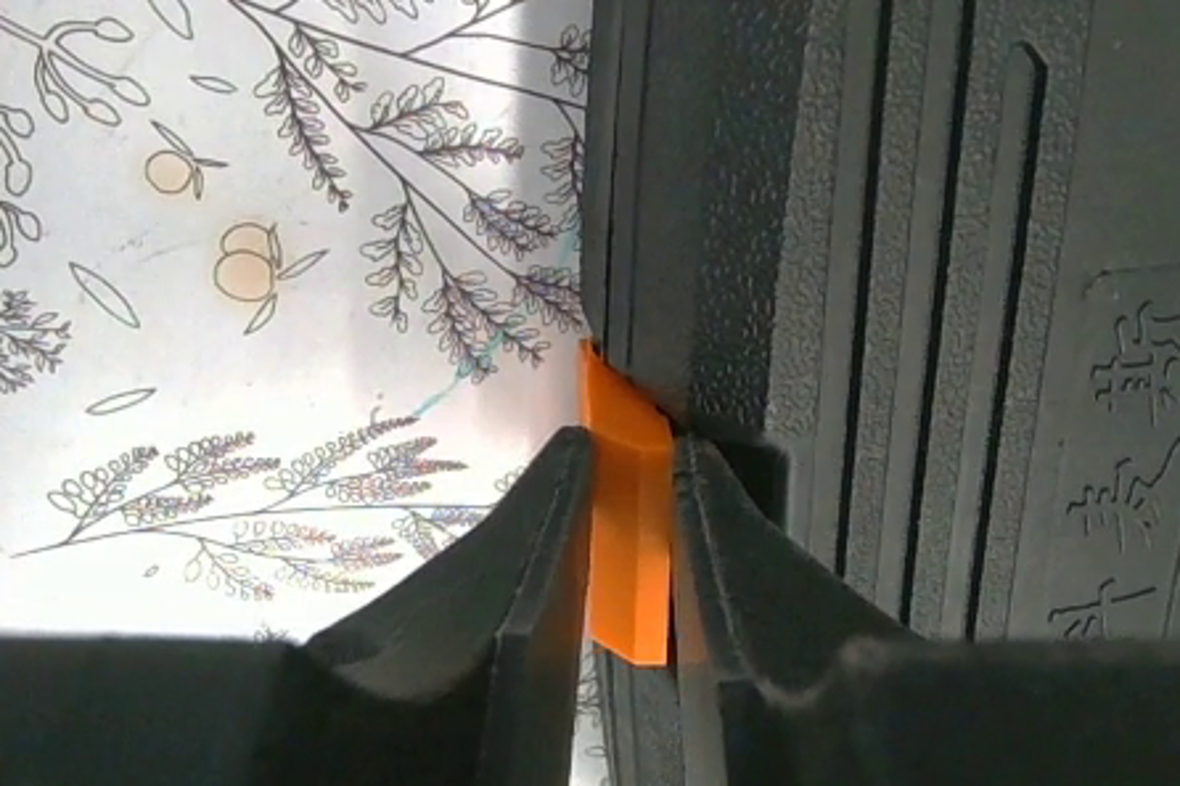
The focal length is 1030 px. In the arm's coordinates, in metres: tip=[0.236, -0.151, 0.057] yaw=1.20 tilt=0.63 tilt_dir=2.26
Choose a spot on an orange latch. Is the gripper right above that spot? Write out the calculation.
Orange latch: pixel (631, 430)
Where the gripper would land: (626, 451)
Error right in the picture ≈ -0.001 m
Error up in the picture ≈ 0.006 m
Picture right, in the arm's axes = (cos(yaw), sin(yaw)) = (cos(1.20), sin(1.20)) = (0.362, 0.932)
Picture up, in the arm's axes = (-sin(yaw), cos(yaw)) = (-0.932, 0.362)
Move = error right * picture right + error up * picture up = -0.001 * (0.362, 0.932) + 0.006 * (-0.932, 0.362) = (-0.006, 0.001) m
Target = tip + move = (0.236, -0.151) + (-0.006, 0.001) = (0.230, -0.150) m
Distance to move = sqrt((-0.006)^2 + 0.001^2) = 0.006 m
Lined up (within 0.02 m)? 0.006 < 0.02, so yes
